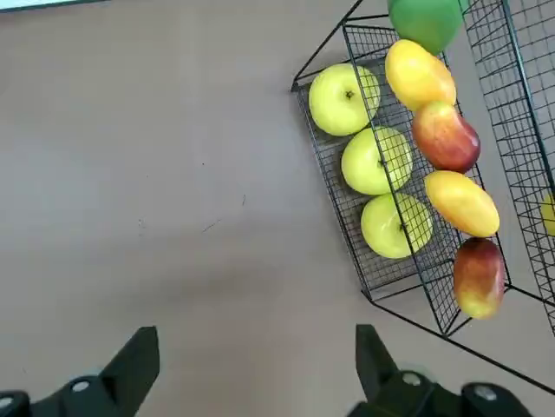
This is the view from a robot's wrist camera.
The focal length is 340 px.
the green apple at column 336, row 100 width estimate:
10.6 centimetres
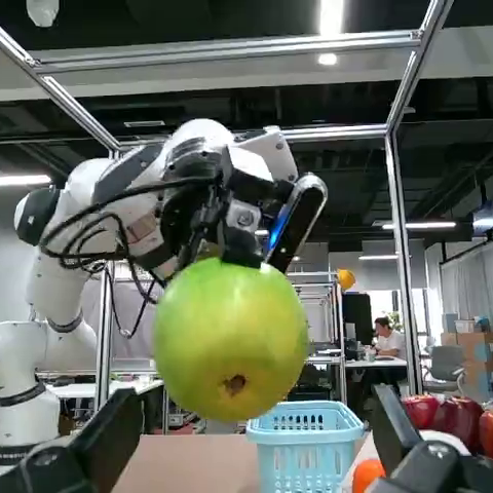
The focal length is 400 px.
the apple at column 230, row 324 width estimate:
8.3 centimetres
